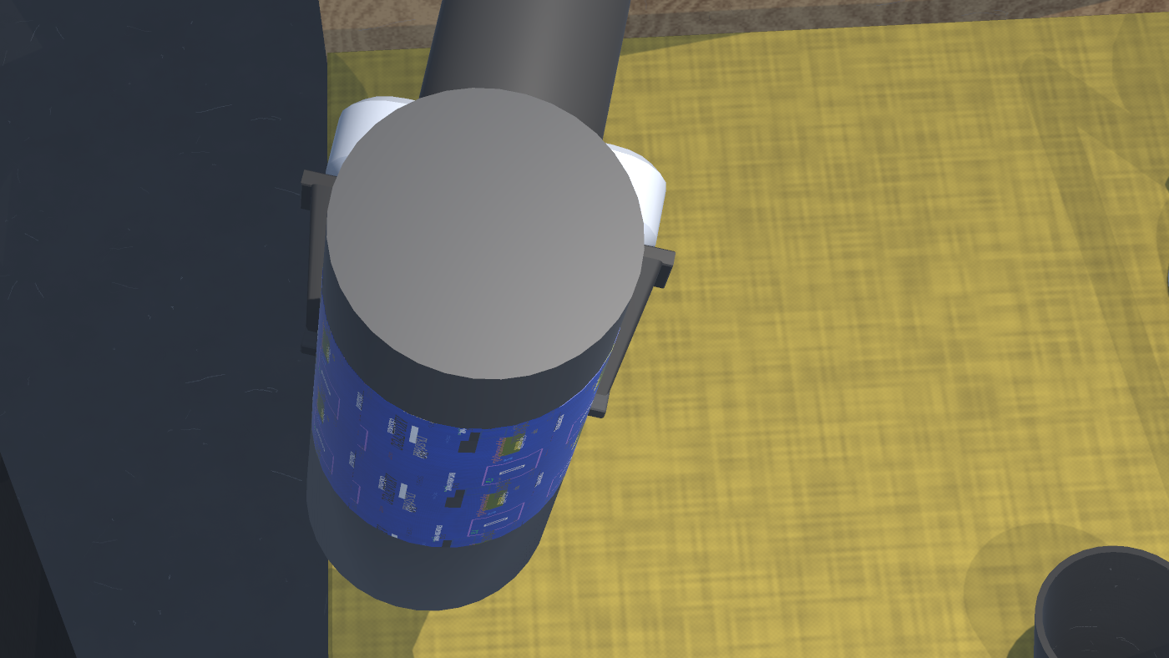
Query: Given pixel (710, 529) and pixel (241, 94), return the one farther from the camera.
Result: Pixel (241, 94).
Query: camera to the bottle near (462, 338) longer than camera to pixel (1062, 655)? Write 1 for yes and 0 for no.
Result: 0
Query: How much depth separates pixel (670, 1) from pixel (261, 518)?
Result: 571 mm.
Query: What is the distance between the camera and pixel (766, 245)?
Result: 1205 mm.
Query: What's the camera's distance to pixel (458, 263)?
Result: 680 mm.
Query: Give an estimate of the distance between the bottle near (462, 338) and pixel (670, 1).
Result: 754 mm.
